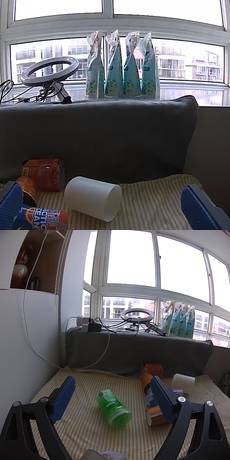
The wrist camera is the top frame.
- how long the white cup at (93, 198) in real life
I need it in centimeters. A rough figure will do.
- 12 centimeters.
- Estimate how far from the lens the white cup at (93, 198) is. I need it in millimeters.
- 339 millimeters.
